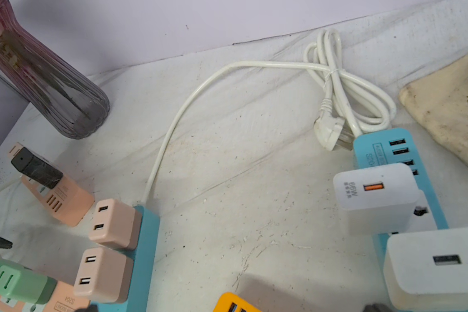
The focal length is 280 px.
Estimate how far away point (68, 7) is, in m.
0.497
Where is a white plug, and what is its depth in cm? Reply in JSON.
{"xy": [378, 193], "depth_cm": 19.0}
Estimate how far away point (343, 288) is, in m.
0.241
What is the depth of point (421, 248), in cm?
16.0
